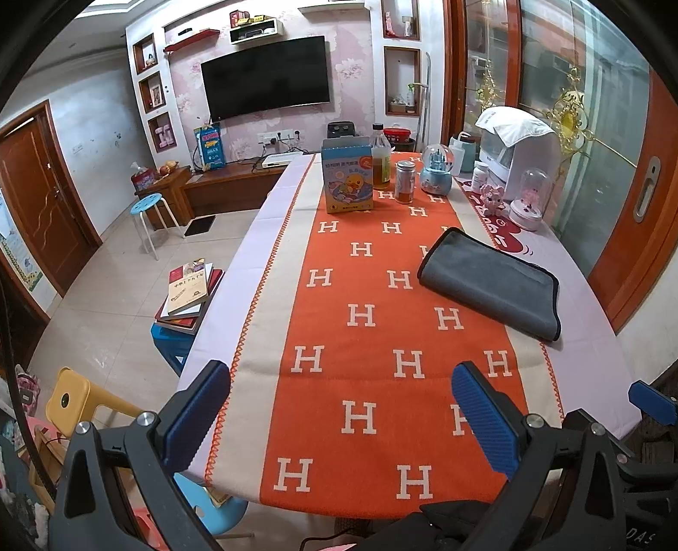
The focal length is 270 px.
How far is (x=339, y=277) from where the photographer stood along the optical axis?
50.5cm

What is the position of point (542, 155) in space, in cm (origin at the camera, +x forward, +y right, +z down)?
(56.0, 60.7, -37.0)

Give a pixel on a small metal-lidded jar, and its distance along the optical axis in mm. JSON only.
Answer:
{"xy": [404, 183], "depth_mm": 659}

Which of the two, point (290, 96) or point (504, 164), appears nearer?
point (504, 164)

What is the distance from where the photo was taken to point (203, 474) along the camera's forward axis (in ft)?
0.81

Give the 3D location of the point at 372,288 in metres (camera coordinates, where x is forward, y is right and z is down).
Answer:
(0.477, 0.061, 0.024)

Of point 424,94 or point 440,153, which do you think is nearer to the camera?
point 440,153

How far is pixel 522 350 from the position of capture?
35.2cm

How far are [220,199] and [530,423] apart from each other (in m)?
2.53

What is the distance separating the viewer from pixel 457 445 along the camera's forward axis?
0.873 feet

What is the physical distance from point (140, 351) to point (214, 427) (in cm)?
140.0

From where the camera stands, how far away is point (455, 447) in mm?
264

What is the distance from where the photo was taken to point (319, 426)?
0.30m

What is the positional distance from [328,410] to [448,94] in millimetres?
1836

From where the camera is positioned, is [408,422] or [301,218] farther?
[301,218]

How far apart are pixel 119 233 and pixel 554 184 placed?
3770mm

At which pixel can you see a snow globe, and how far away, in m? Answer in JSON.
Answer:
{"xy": [437, 171], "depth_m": 0.692}

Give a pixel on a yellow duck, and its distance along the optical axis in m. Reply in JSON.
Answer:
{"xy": [347, 182], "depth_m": 0.619}

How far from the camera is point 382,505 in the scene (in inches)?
8.68

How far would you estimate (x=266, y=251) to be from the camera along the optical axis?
0.58 m
